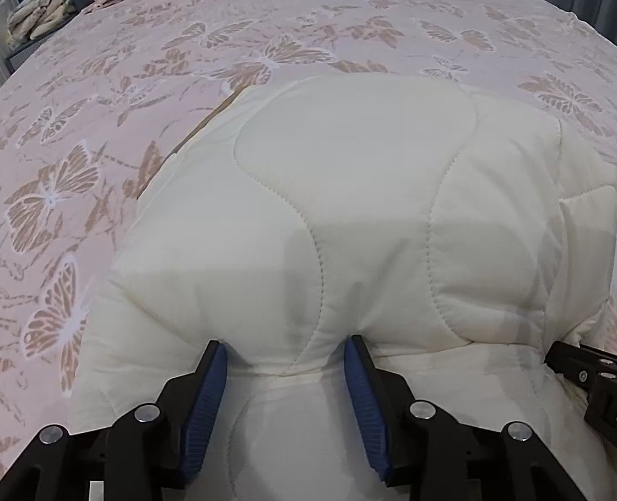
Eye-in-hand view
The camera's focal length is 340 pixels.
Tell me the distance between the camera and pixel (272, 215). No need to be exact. 5 inches.
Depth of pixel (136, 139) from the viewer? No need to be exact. About 12 inches.
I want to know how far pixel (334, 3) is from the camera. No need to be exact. Close to 19 inches.
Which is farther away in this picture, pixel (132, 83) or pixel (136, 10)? Pixel (136, 10) is further.
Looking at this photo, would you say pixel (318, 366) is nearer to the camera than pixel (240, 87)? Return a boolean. True
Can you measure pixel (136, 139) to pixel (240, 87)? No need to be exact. Roughly 5 inches in a straight line.
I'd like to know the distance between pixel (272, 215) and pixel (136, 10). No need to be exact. Roughly 38 inches in a straight line.
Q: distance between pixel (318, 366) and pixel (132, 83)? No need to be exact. Approximately 17 inches.
